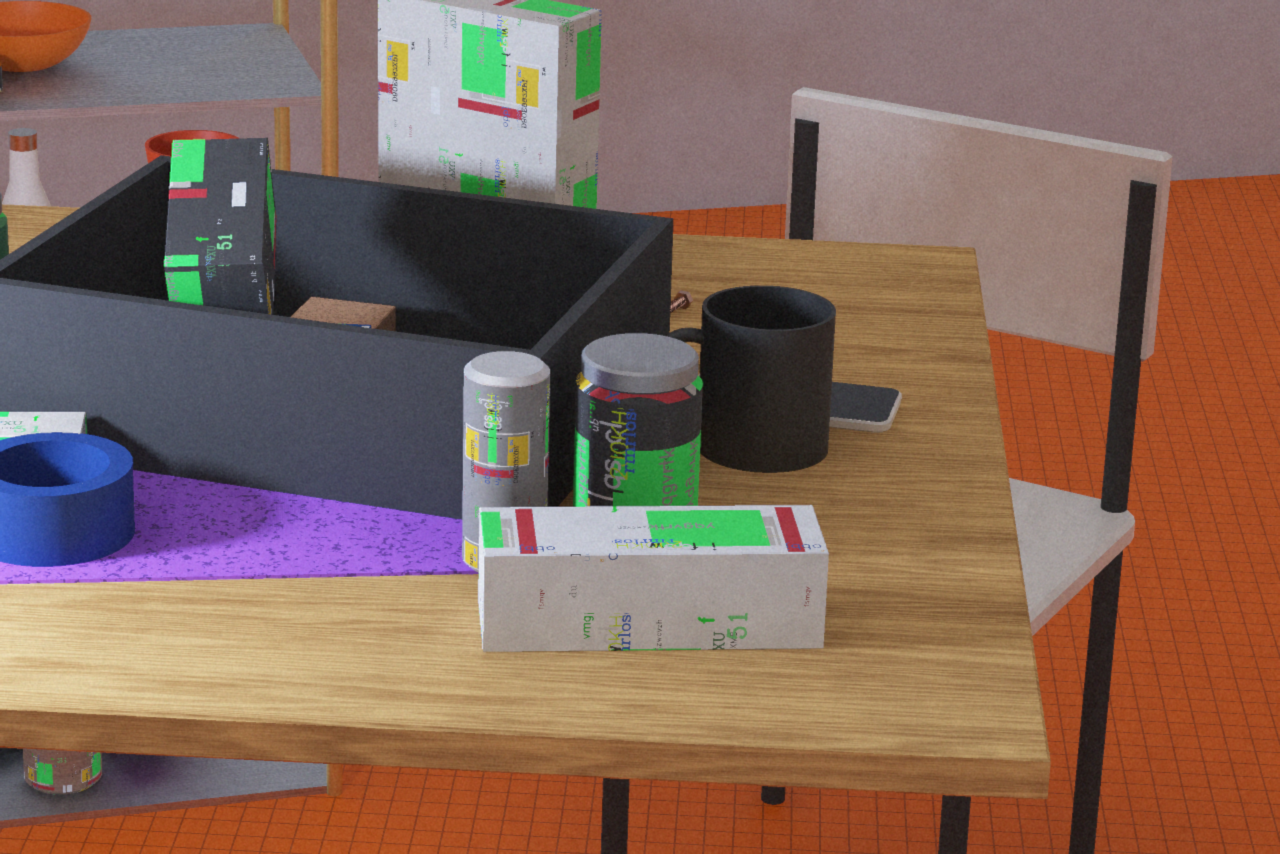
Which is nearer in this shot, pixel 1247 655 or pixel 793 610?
pixel 793 610

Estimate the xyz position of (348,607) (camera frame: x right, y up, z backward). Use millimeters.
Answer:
(-178, -110, -1942)

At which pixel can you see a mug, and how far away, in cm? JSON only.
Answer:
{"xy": [765, 377], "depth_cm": 213.2}

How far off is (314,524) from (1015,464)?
2.71 metres

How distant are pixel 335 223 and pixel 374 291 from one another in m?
0.06

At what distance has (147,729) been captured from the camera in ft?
5.93

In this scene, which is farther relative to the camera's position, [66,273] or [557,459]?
[66,273]

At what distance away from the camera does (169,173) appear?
7.764 ft

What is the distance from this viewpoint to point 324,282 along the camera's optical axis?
2361 mm

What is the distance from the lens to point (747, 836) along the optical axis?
3.61m

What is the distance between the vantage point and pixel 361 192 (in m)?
2.33

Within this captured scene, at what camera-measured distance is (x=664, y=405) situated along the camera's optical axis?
2.00m

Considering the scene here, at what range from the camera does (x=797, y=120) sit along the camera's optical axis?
337.9cm

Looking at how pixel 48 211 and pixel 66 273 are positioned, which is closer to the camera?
pixel 66 273

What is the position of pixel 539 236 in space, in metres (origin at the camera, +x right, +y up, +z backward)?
(-0.073, 0.138, -2.297)

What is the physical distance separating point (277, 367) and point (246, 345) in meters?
0.03

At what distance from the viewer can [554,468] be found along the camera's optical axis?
2.07 metres

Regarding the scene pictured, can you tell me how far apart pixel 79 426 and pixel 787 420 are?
1.548 feet

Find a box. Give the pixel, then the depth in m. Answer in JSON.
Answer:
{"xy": [490, 98], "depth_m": 2.471}
